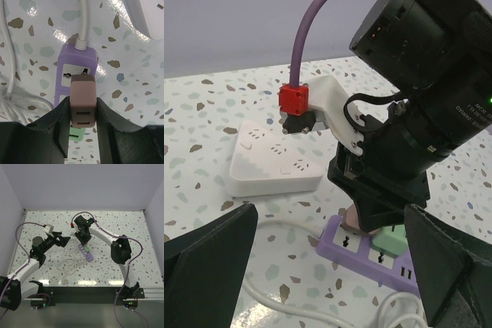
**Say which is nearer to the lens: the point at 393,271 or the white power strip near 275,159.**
The point at 393,271.

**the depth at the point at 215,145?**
16.3in.

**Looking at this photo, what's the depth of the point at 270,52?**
24.1in.

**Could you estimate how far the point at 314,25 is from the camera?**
25.1in.

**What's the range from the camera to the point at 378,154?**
9.0in.

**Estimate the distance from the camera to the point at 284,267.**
12.9in.

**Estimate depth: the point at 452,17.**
6.0in.

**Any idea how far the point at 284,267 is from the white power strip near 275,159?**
5.7in.

